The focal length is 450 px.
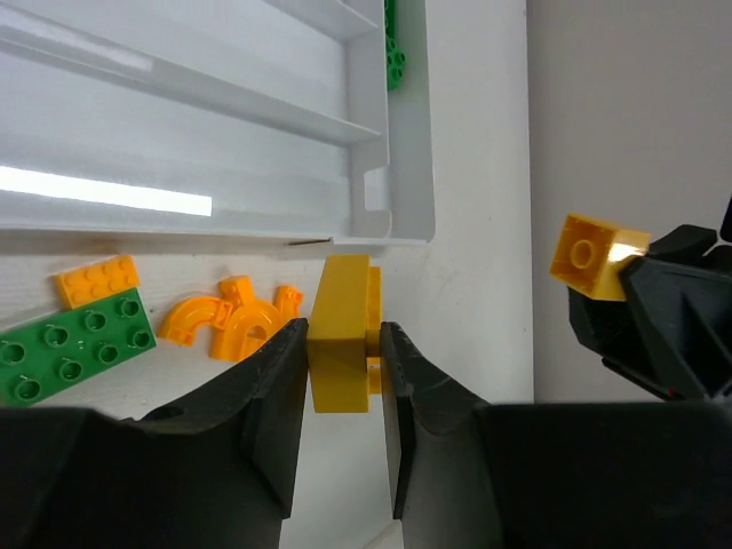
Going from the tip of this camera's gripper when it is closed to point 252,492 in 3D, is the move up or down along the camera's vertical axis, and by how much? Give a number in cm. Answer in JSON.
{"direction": "down", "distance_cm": 1.7}

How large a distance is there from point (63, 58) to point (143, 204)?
0.069 meters

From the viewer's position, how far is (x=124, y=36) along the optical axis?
0.217 metres

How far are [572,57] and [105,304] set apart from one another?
0.797 meters

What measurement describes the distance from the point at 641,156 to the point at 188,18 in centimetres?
67.6

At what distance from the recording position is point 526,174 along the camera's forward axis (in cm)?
72.4

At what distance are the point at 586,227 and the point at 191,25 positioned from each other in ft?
0.763

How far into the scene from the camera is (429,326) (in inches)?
18.12

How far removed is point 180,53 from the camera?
24.0 cm

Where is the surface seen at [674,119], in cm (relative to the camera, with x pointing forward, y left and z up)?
(65.1, -45.0, 23.8)

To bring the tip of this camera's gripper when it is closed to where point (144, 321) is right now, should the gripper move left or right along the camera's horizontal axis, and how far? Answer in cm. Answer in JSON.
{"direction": "left", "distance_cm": 10.3}

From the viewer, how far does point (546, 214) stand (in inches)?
30.02

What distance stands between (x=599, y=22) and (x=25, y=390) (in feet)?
2.841

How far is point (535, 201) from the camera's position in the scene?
2.529ft

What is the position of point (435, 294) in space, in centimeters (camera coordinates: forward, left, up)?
(47.2, -7.0, -1.4)

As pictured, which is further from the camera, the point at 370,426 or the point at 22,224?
the point at 370,426

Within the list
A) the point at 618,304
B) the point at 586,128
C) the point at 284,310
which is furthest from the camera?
the point at 586,128

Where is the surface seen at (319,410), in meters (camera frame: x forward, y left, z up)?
(0.153, 0.017, -0.044)

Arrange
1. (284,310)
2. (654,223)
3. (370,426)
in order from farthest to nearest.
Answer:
1. (654,223)
2. (370,426)
3. (284,310)

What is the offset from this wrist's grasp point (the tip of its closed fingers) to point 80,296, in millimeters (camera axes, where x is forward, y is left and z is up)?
(45, 120, 9)

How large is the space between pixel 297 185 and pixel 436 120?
0.769 ft

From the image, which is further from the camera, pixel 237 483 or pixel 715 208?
pixel 715 208

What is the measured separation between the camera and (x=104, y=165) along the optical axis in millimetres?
209

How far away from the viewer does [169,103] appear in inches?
9.26

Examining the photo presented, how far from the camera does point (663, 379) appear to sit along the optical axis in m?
0.220

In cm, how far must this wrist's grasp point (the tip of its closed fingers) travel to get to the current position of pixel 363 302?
1.1

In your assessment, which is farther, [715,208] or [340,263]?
[715,208]
